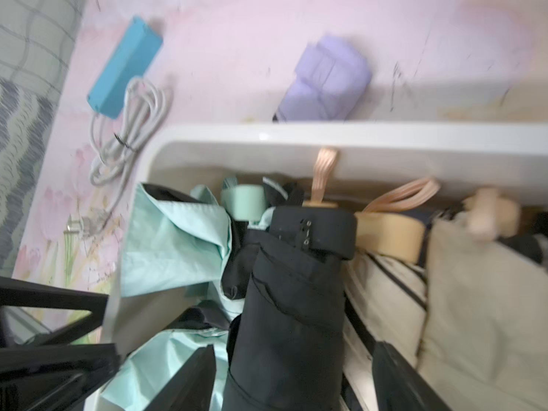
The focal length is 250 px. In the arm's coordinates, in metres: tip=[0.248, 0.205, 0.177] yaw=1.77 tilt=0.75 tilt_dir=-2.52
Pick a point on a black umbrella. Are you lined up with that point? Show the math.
Black umbrella: at (285, 327)
Going straight down, the gripper lands at: (304, 348)
Error right in the picture ≈ -0.009 m
Error up in the picture ≈ 0.008 m
Picture right, in the arm's axes = (cos(yaw), sin(yaw)) = (cos(1.77), sin(1.77)) = (-0.198, 0.980)
Picture up, in the arm's axes = (-sin(yaw), cos(yaw)) = (-0.980, -0.198)
Move = error right × picture right + error up × picture up = -0.009 × (-0.198, 0.980) + 0.008 × (-0.980, -0.198) = (-0.006, -0.010) m
Target = tip + move = (0.248, 0.205) + (-0.006, -0.010) = (0.242, 0.195) m
Distance to move = √((-0.006)² + (-0.010)²) = 0.012 m
Lined up (within 0.02 m)? 0.012 < 0.02, so yes
